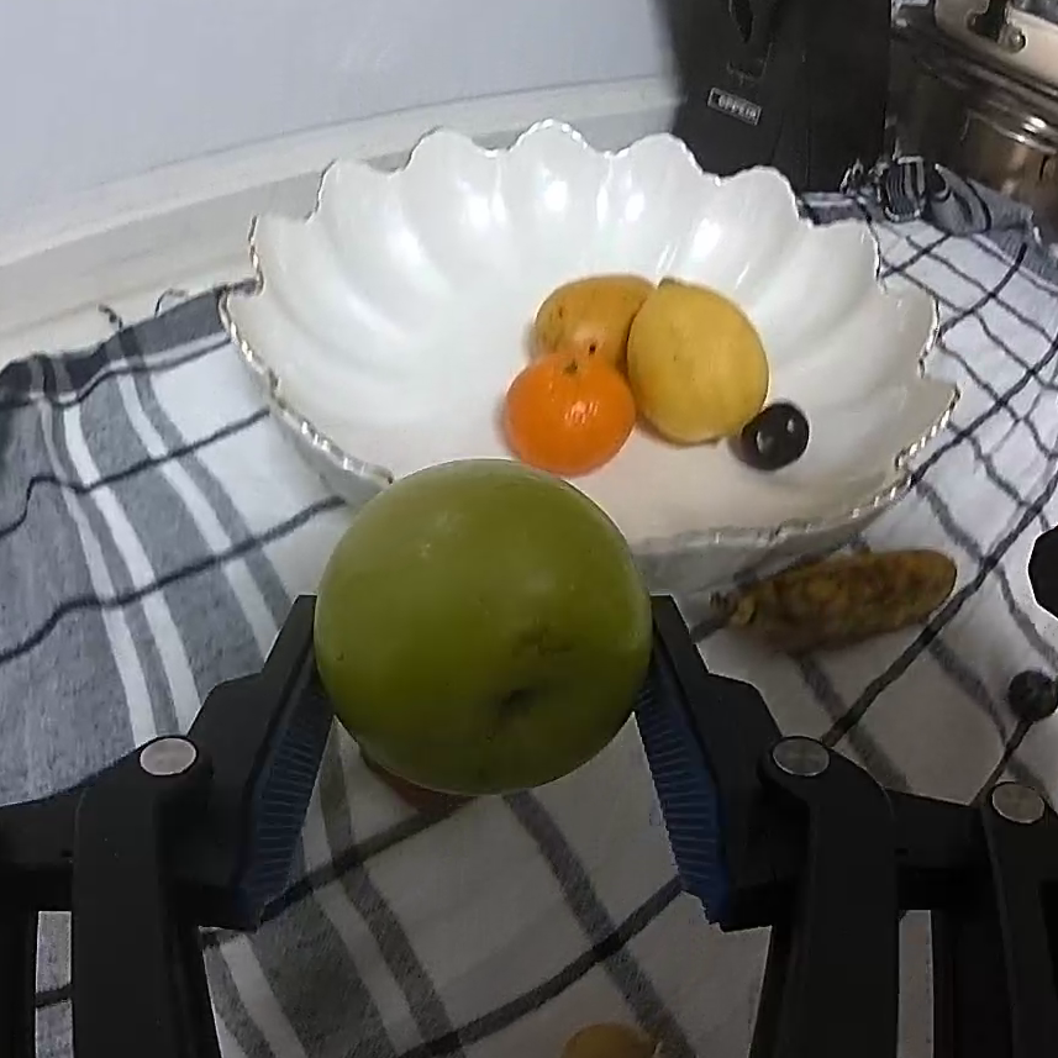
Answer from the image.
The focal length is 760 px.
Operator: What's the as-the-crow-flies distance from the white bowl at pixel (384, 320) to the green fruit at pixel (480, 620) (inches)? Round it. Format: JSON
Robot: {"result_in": 11}
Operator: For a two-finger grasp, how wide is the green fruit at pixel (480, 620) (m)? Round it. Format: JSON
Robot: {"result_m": 0.04}
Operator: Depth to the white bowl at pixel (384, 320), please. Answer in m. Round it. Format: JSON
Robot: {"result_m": 0.35}
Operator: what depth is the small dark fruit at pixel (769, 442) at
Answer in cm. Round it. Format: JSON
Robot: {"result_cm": 28}
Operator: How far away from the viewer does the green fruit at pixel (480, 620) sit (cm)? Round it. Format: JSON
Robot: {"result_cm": 9}
